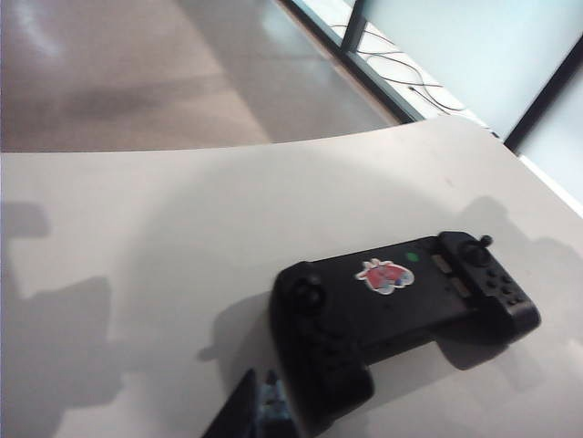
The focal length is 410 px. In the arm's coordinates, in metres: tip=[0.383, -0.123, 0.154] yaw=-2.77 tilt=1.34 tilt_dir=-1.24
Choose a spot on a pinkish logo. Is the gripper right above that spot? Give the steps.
Pinkish logo: at (383, 276)
Spot straight below the gripper: below the image
Gap right in the image ≈ 0.107 m
Gap up in the image ≈ 0.177 m
Image right, in the arm's axes = (cos(yaw), sin(yaw)) = (cos(-2.77), sin(-2.77)) = (-0.932, -0.363)
Image up, in the arm's axes = (-sin(yaw), cos(yaw)) = (0.363, -0.932)
Move = gap right × image right + gap up × image up = 0.107 × (-0.932, -0.363) + 0.177 × (0.363, -0.932) = (-0.035, -0.204) m
Target = tip + move = (0.383, -0.123) + (-0.035, -0.204) = (0.348, -0.327) m
Distance to move = √((-0.035)² + (-0.204)²) = 0.207 m
Lined up (within 0.02 m)? 0.207 ≥ 0.02, so no
